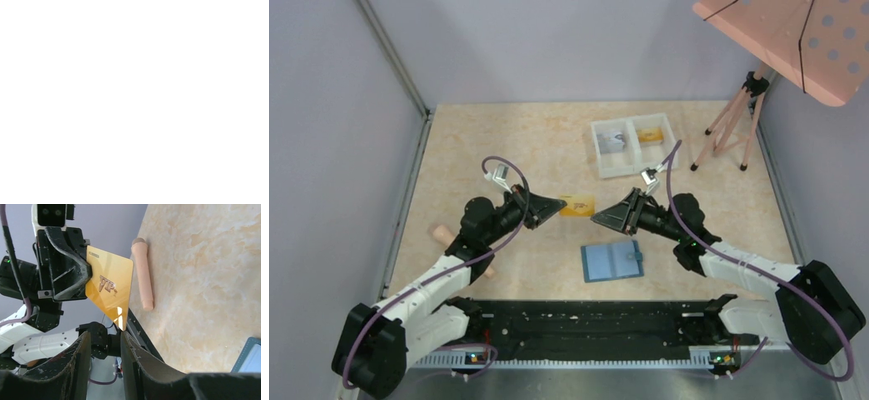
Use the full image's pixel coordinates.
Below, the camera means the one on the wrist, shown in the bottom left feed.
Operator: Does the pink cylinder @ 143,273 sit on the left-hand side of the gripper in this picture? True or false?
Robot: false
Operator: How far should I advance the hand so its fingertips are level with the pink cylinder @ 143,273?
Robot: 31.7 cm
